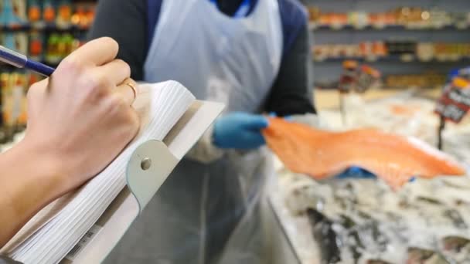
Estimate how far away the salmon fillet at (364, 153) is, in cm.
68.2
